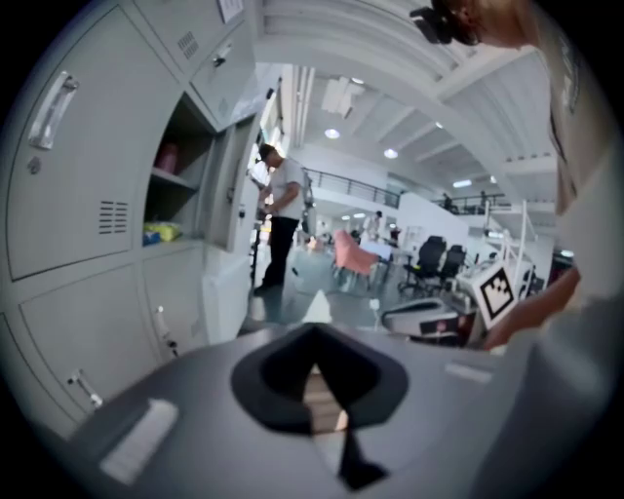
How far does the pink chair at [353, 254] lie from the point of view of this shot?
221.2cm.

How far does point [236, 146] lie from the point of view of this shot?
35.6cm.

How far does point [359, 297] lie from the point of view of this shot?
196.4cm.

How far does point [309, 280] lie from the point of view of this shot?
227.3cm.

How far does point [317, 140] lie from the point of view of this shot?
517.0cm.

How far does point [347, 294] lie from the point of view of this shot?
200.2cm.

